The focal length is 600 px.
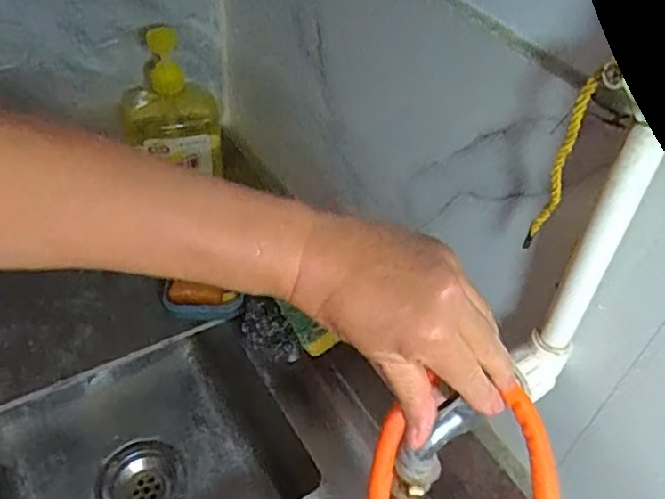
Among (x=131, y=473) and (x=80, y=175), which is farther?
(x=131, y=473)

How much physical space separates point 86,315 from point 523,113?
1.803 ft

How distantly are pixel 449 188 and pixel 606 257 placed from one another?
0.520 ft

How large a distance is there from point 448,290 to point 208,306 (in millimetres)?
453

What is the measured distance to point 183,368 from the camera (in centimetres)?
90.3

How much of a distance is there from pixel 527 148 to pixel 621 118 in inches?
3.24

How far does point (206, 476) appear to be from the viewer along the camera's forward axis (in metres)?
0.80

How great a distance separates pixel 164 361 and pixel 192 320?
234 mm

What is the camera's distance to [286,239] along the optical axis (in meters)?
0.31

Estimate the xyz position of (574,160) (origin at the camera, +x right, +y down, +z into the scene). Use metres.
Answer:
(0.146, -0.053, 0.364)

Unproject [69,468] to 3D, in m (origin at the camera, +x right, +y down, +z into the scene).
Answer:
(-0.340, 0.283, 0.782)

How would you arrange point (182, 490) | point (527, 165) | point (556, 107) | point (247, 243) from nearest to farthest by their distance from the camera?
point (247, 243)
point (556, 107)
point (527, 165)
point (182, 490)

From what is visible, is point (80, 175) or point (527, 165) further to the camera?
point (527, 165)

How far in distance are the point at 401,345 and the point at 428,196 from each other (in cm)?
22.6

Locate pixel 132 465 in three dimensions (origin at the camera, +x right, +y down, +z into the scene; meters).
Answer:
(-0.266, 0.287, 0.802)

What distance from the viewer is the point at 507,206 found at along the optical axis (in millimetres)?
430

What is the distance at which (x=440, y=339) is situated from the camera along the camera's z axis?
30.4cm

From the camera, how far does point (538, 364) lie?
1.335 feet

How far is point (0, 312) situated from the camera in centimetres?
69.4

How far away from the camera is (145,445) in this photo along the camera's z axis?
0.82 m

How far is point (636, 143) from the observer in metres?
0.29

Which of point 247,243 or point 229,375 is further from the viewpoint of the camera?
point 229,375

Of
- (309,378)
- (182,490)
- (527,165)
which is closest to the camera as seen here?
(527,165)
